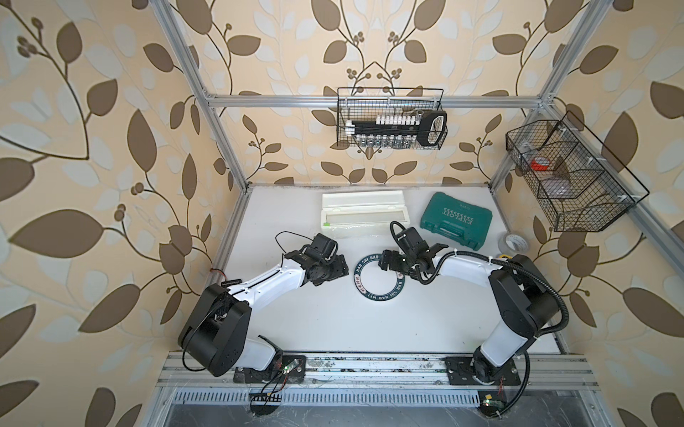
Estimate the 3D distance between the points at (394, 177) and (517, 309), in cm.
83.8
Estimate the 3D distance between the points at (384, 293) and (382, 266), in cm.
10.8
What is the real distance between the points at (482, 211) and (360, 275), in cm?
57.3
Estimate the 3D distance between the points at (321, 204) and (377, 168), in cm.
32.9
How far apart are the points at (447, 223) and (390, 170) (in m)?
0.35
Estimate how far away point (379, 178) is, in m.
1.25
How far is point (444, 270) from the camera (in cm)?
64.0
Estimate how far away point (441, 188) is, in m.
1.23
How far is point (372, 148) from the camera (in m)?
1.11
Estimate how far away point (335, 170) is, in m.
1.21
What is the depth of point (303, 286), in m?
0.64
